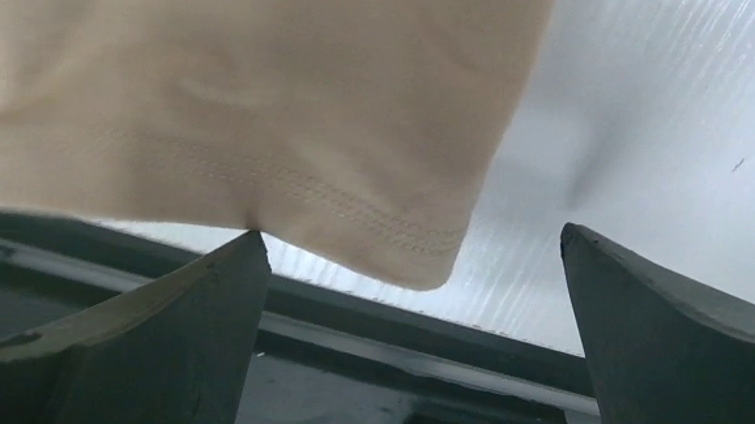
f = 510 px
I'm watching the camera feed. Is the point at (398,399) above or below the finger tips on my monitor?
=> below
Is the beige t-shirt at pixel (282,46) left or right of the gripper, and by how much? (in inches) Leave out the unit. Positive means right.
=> -1.3
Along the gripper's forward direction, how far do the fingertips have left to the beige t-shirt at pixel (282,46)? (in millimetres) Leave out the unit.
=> 26
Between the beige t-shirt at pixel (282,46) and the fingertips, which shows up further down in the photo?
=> the fingertips
